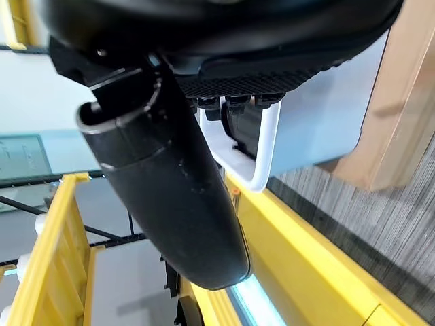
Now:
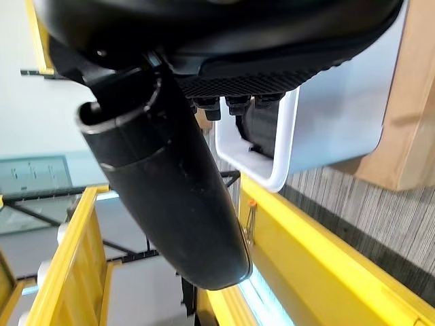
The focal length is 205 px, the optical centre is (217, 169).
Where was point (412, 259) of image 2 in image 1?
[378, 248]
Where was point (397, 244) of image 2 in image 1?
[366, 234]
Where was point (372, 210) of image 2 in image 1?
[347, 202]
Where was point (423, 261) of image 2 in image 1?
[388, 250]
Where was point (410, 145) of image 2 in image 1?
[385, 148]
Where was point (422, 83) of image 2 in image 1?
[402, 89]
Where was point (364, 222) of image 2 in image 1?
[339, 213]
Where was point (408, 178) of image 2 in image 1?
[380, 179]
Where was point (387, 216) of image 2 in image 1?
[360, 209]
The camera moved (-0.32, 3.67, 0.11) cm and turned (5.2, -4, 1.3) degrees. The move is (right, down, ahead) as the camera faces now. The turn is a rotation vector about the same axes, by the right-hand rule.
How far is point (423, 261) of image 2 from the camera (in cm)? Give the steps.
Match in image 1: (388, 250)
Lens distortion: small
Corrected for the turn = (388, 250) rotated by (-5.2, 4, -1.3) degrees = (424, 274)
Disparity in y = 274 − 261 = 13 px
Pixels from centre = 274 − 169 = 105 px
Depth = (focal length × move down − pixels from centre × move ahead) / disparity = (205 × 3.67 − 105 × 0.11) / 13 = (752.35 − 11.55) / 13 = 740.8 / 13 = 57.0 cm
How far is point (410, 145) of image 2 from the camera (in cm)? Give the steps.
Match in image 1: (385, 148)
Lens distortion: small
Corrected for the turn = (385, 148) rotated by (-5.2, 4, -1.3) degrees = (409, 162)
Disparity in y = 162 − 145 = 17 px
Pixels from centre = 162 − 169 = -7 px
Depth = (focal length × move down − pixels from centre × move ahead) / disparity = (205 × 3.67 − (-7) × 0.11) / 17 = (752.35 − (-0.77)) / 17 = 753.12 / 17 = 44.3 cm
